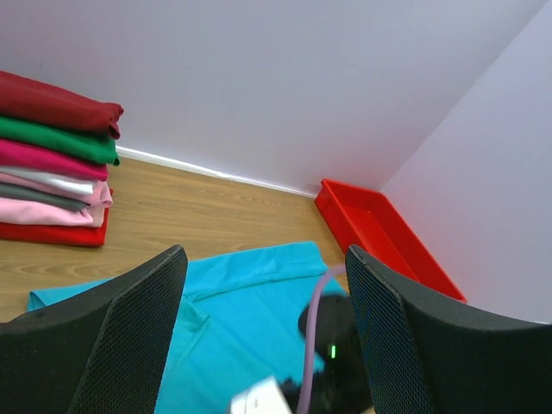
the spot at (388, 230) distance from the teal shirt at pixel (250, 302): 642 millimeters
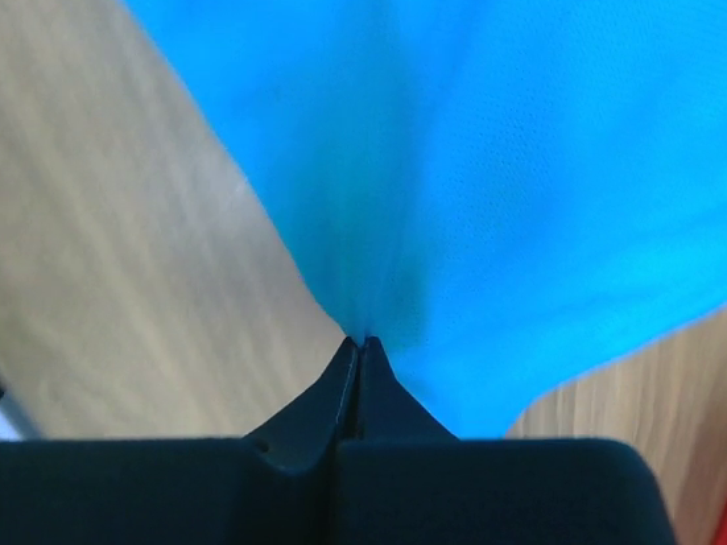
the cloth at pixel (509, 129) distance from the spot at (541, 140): 10 millimeters
